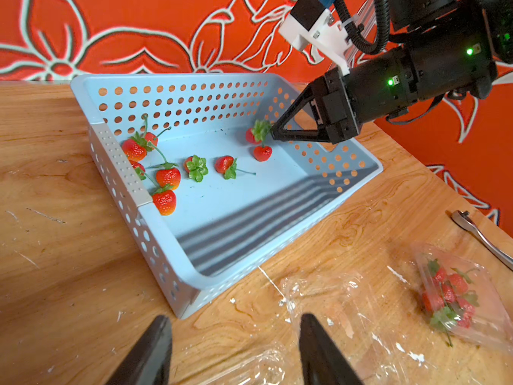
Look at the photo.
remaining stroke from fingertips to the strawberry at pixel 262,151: 29.0 cm
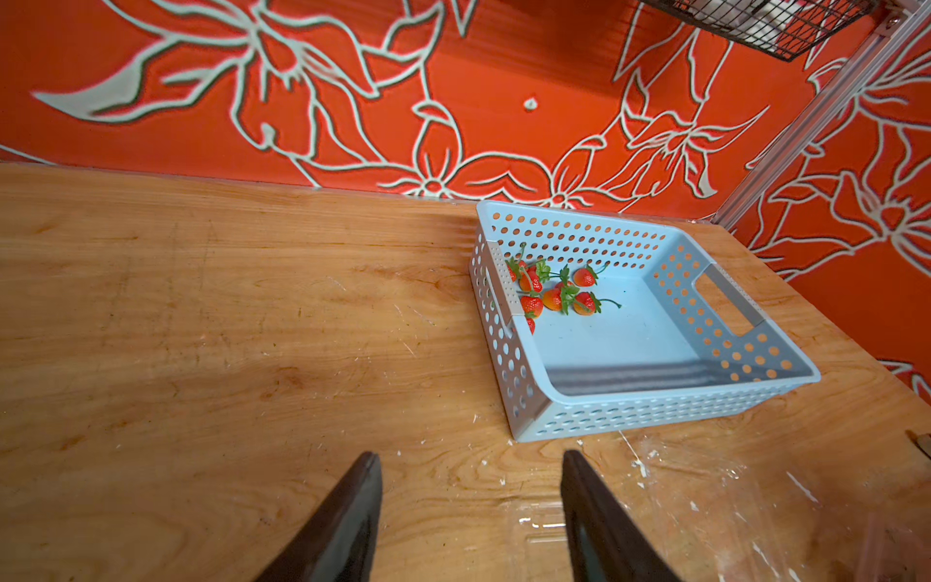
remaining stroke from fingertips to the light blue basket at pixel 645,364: 21.8 cm
